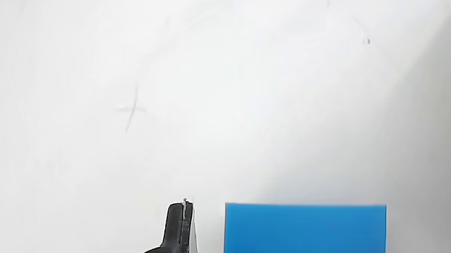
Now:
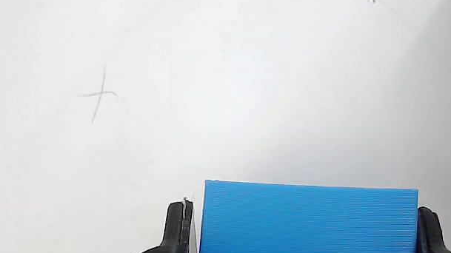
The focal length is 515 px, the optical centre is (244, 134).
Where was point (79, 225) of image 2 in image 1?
[131, 229]
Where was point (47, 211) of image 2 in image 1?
[104, 216]
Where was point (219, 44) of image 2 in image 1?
[251, 92]
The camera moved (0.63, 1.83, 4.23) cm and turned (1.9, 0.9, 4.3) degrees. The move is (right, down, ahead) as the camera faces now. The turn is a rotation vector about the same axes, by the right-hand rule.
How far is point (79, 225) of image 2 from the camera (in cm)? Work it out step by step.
Match in image 1: (131, 229)
Lens distortion: too large to triangulate
Depth: about 14.2 cm
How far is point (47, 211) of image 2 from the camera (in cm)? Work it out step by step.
Match in image 1: (104, 216)
Lens distortion: too large to triangulate
Depth: about 14.4 cm
